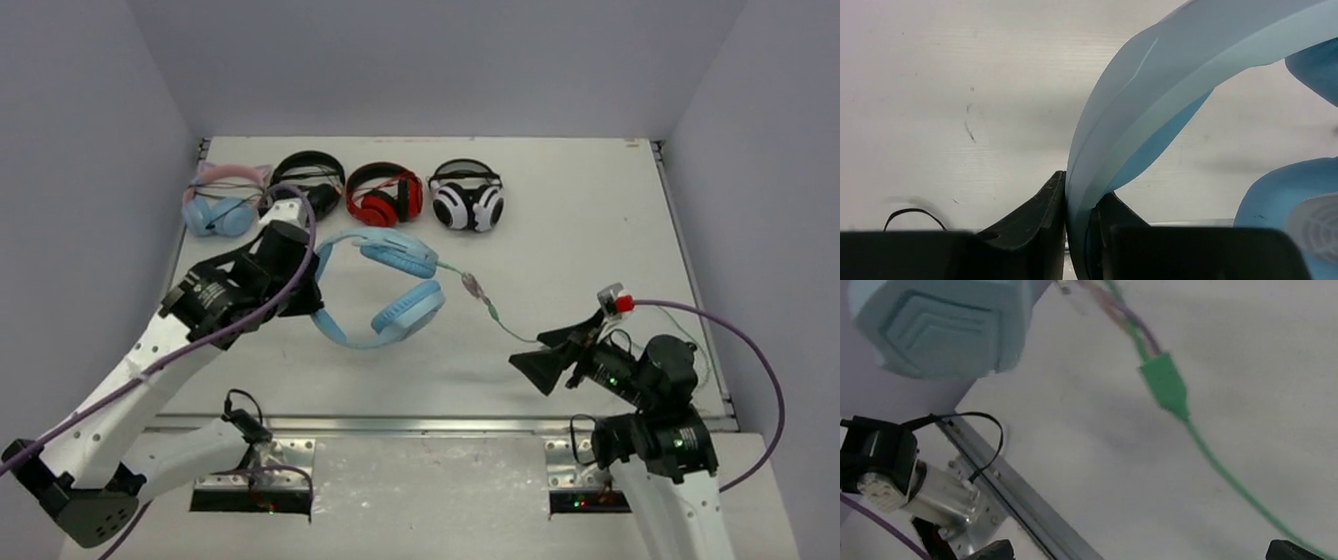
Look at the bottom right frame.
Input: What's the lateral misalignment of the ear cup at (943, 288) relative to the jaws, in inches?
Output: left 3.6 in
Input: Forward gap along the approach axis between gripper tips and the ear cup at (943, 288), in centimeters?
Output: about 12.0 cm
